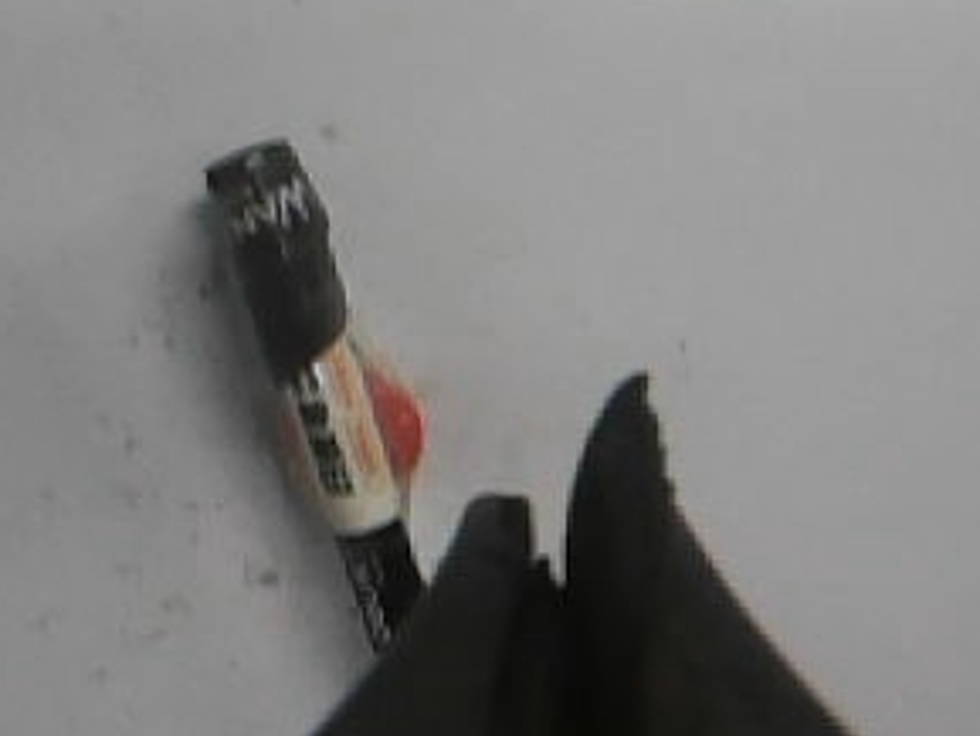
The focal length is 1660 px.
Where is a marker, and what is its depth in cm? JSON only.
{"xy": [272, 208], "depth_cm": 32.5}
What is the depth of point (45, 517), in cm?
35.9
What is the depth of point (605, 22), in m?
0.351
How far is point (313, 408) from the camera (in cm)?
33.3
